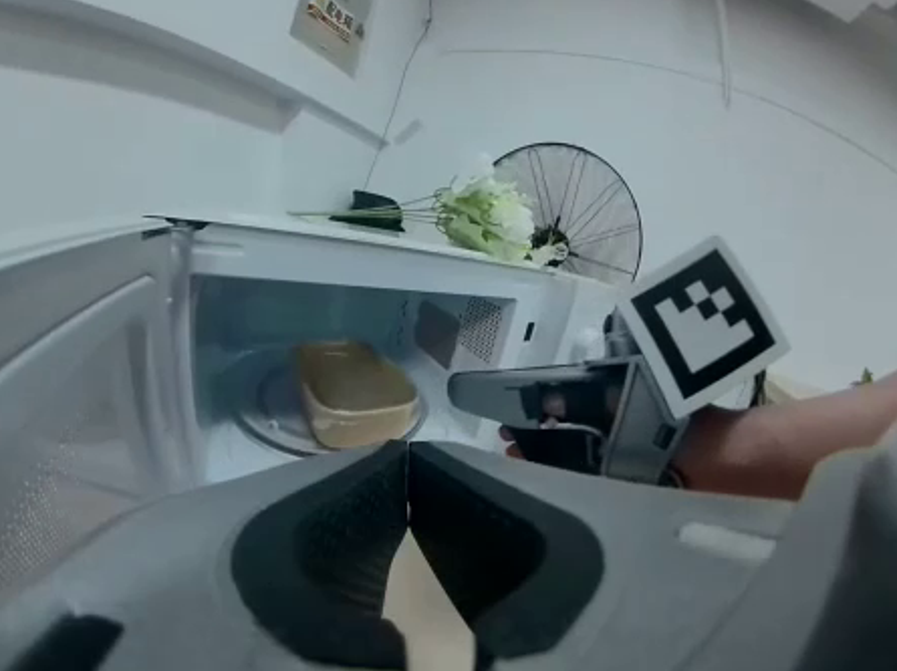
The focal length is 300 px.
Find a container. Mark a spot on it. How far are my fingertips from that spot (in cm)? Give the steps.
Where the fingertips would meet: pixel (425, 436), depth ≈ 11.0 cm
Container: pixel (357, 397), depth ≈ 29.1 cm
Ahead = object depth - fingertip depth = 29.1 - 11.0 = 18.1 cm
Right of the fingertips ≈ -5.4 cm
Down from the fingertips ≈ 4.7 cm
Straight-line distance = √(ahead² + right² + down²) = √(18.1² + (-5.4)² + 4.7²) = 19.5 cm
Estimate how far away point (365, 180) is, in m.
1.65
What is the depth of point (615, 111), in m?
1.23
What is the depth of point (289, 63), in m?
0.94
